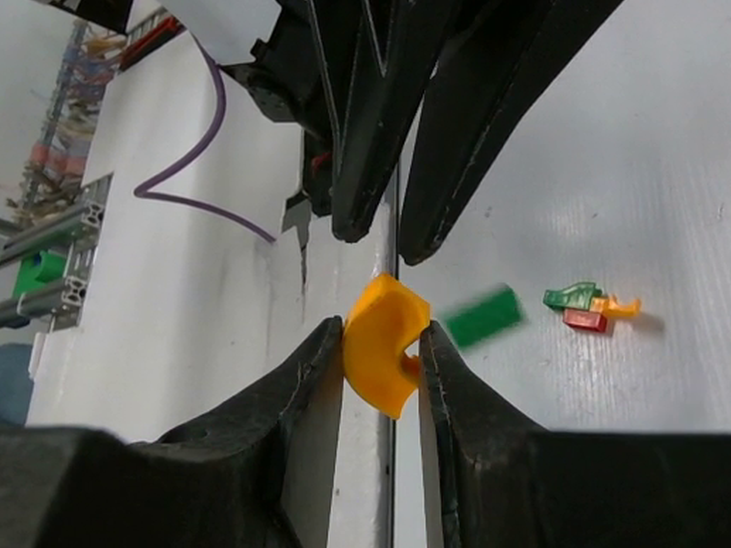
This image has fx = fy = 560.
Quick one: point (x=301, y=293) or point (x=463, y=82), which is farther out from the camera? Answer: Ranking point (x=463, y=82) and point (x=301, y=293) by depth, the farther comes out as point (x=301, y=293).
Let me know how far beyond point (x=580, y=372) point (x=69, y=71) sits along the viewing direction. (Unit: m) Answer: Relative to point (x=580, y=372), point (x=69, y=71) is further back by 1.820 m.
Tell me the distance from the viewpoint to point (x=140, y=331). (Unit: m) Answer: The distance from the camera to point (x=140, y=331) is 0.683 m.
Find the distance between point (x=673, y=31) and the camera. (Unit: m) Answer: The image puts point (x=673, y=31) at a depth of 0.384 m.
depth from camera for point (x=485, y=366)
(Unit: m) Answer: In this image, the depth of point (x=485, y=366) is roughly 0.394 m.
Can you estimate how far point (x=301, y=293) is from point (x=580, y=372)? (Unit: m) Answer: Point (x=301, y=293) lies at a distance from point (x=580, y=372) of about 0.271 m.
